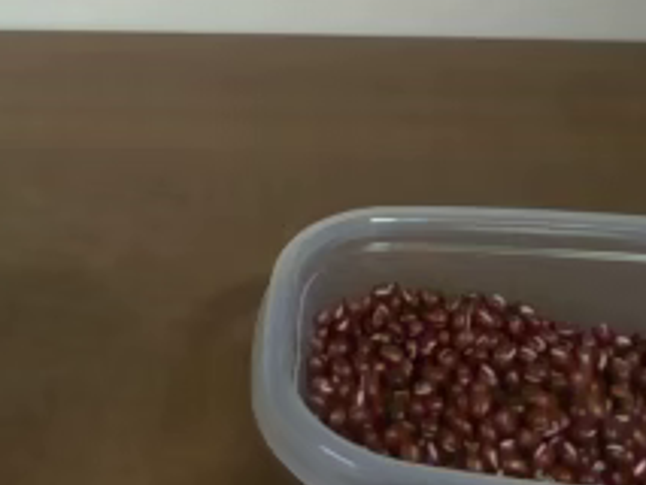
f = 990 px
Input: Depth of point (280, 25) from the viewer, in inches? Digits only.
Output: 24.3
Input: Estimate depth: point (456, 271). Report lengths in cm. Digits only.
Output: 32.2
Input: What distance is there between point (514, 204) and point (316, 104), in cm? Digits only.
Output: 13.0
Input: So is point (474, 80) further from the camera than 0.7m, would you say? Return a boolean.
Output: false
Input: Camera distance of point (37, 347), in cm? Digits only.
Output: 37.0
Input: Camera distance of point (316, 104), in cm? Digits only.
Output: 54.1
